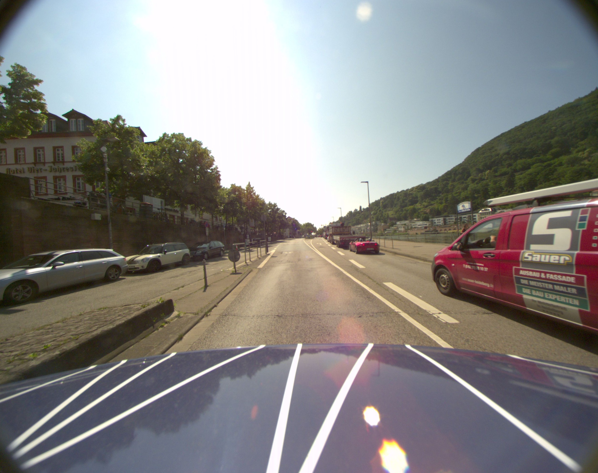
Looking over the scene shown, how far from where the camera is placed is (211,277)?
9.83m

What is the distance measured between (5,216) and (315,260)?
45.2 ft

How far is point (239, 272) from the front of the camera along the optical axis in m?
10.2

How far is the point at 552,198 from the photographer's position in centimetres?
300

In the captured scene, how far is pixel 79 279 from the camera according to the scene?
762 centimetres

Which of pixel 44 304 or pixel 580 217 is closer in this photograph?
pixel 580 217

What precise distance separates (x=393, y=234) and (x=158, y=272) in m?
27.9

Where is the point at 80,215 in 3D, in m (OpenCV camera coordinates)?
(-10.79, -1.13, 10.33)

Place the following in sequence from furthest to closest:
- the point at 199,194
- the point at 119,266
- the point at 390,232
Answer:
the point at 390,232, the point at 199,194, the point at 119,266

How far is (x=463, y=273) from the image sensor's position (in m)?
4.34

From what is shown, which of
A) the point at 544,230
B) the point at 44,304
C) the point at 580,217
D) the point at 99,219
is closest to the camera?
the point at 580,217

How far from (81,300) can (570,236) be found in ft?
37.2

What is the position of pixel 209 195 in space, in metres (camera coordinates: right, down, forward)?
(-9.28, -4.45, 21.45)

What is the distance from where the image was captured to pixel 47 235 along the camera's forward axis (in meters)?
9.00

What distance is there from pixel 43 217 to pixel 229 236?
18.3 meters

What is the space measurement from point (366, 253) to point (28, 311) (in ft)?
55.3

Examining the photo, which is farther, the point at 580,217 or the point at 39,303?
the point at 39,303

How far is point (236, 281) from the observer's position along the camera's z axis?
8109 millimetres

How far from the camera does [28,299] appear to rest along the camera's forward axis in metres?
6.23

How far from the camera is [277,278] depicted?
8.61 metres

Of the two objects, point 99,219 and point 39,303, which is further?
point 99,219

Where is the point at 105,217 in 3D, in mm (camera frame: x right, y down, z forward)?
(-10667, -1160, 11476)

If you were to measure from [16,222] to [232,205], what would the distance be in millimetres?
21460
